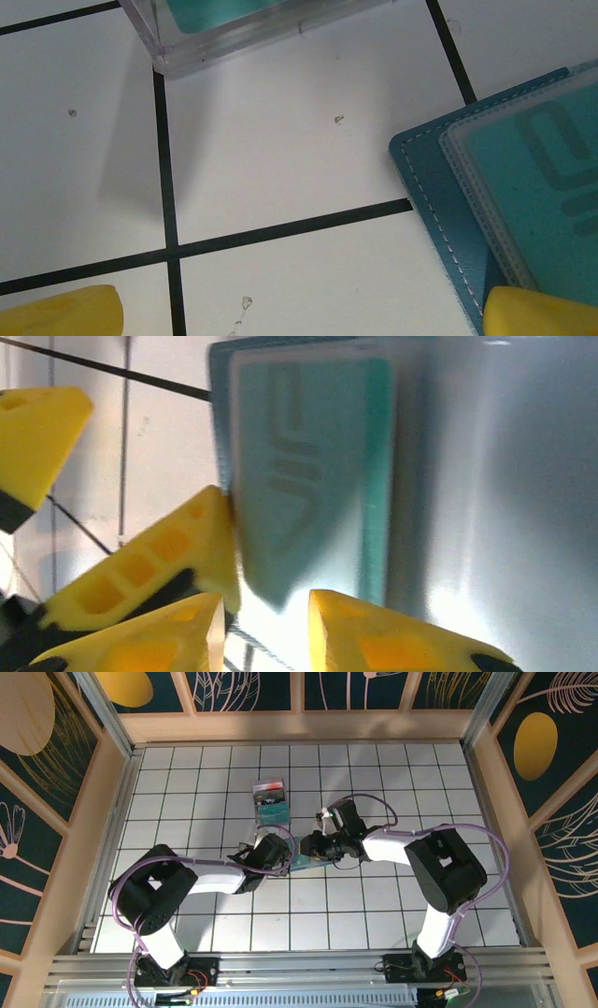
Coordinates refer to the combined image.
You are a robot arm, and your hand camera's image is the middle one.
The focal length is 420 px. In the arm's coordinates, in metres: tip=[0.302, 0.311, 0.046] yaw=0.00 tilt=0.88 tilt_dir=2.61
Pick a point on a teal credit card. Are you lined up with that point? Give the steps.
Teal credit card: at (309, 463)
Where the gripper would land if lowered vertically: (331, 584)
Error right in the picture ≈ -0.004 m
Error up in the picture ≈ 0.032 m
Picture right, in the arm's axes = (cos(yaw), sin(yaw)) = (cos(0.00), sin(0.00)) = (1.000, 0.000)
Picture up, in the arm's axes = (-sin(yaw), cos(yaw)) = (0.000, 1.000)
Move = error right · picture right + error up · picture up = -0.004 · (1.000, 0.000) + 0.032 · (0.000, 1.000) = (-0.004, 0.032) m
New position = tip + move = (0.302, 0.311) + (-0.004, 0.032) = (0.298, 0.343) m
Distance to move = √((-0.004)² + 0.032²) = 0.032 m
Lined up (within 0.02 m)? 0.032 ≥ 0.02, so no
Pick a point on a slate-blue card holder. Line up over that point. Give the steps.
Slate-blue card holder: at (480, 463)
Where the gripper would land if lowered vertically: (331, 584)
Error right in the picture ≈ 0.033 m
Error up in the picture ≈ 0.033 m
Picture right, in the arm's axes = (cos(yaw), sin(yaw)) = (cos(0.00), sin(0.00)) = (1.000, 0.000)
Picture up, in the arm's axes = (-sin(yaw), cos(yaw)) = (0.000, 1.000)
Move = error right · picture right + error up · picture up = 0.033 · (1.000, 0.000) + 0.033 · (0.000, 1.000) = (0.033, 0.033) m
New position = tip + move = (0.302, 0.311) + (0.033, 0.033) = (0.335, 0.344) m
Distance to move = √(0.033² + 0.033²) = 0.047 m
Lined up already (within 0.02 m)? 0.047 ≥ 0.02, so no
